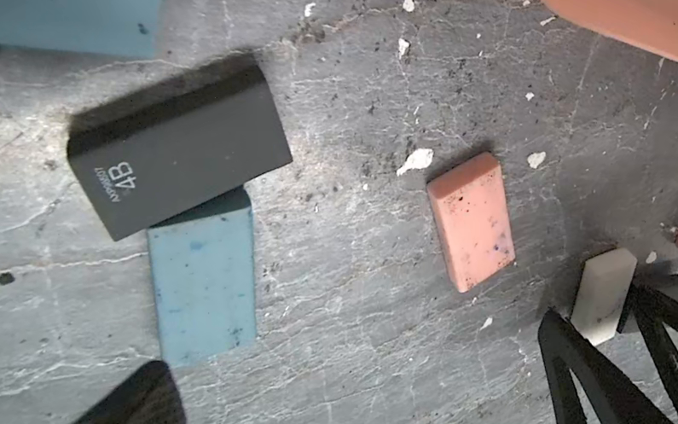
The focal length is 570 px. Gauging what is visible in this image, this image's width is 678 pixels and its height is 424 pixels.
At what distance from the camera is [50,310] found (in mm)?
169

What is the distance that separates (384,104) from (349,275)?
0.189ft

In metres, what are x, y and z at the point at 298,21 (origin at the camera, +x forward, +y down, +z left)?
(0.145, -0.046, 0.010)

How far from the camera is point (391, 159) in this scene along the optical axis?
17.9 cm

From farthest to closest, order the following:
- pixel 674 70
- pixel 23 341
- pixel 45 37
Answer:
pixel 674 70 > pixel 23 341 > pixel 45 37

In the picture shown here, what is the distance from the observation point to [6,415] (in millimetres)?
183

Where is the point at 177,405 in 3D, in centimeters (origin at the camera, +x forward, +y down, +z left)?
(11.5, 2.9, 2.5)

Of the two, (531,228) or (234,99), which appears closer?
(234,99)

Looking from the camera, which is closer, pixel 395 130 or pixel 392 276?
pixel 395 130

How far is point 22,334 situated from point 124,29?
8.2cm

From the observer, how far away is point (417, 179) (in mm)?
188

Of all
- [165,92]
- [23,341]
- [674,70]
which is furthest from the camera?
[674,70]

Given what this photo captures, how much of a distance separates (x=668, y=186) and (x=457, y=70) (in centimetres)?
13.8

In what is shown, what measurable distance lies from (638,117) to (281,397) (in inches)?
6.41

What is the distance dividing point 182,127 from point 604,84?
0.473 ft

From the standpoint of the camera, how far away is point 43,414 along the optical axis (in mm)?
186

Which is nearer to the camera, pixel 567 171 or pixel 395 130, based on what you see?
pixel 395 130

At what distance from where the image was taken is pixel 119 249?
0.165 metres

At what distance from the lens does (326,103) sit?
0.529 feet

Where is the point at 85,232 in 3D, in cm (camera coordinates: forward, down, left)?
(16.0, 0.2, 5.9)

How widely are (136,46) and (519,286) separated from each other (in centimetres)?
17.1

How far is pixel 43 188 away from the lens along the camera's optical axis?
15.0 cm

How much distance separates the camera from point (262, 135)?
0.490ft
